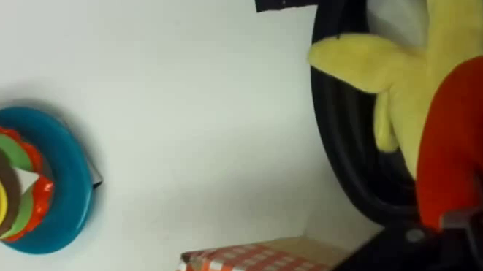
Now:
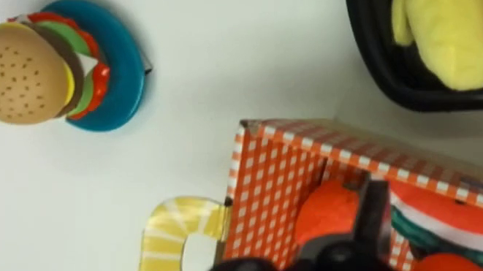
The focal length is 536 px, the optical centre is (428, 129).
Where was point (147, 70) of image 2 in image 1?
[95, 183]
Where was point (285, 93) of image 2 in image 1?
[248, 206]
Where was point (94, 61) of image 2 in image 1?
[35, 176]
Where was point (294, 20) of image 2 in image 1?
[260, 126]
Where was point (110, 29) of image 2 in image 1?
[56, 140]
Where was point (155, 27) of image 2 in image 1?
[107, 136]
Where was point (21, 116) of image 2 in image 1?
out of view
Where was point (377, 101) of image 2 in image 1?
[351, 214]
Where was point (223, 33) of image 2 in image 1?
[182, 142]
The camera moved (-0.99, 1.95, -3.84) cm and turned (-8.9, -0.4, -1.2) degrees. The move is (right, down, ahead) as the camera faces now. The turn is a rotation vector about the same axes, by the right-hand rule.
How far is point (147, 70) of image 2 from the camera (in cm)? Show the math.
Match in image 1: (95, 183)
Lens distortion: small
Corrected for the turn = (95, 183) rotated by (8.9, 0.4, 1.2) degrees = (101, 93)
Shift in x = 101 - 147 = -46 px
Pixels from centre = 101 - 428 = -327 px
Depth = (focal length * move right - pixels from centre * move ahead) / shift = (536 * (-0.99) - (-327) * (-3.84)) / (-46) = (-530.64 - 1255.68) / (-46) = -1786.32 / (-46) = 38.8 cm
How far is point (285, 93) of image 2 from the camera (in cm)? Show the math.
Match in image 1: (248, 206)
Lens distortion: small
Corrected for the turn = (248, 206) rotated by (8.9, 0.4, 1.2) degrees = (253, 118)
Shift in x = 253 - 285 = -32 px
Pixels from centre = 253 - 428 = -175 px
Depth = (focal length * move right - pixels from centre * move ahead) / shift = (536 * (-0.99) - (-175) * (-3.84)) / (-32) = (-530.64 - 672) / (-32) = -1202.64 / (-32) = 37.6 cm
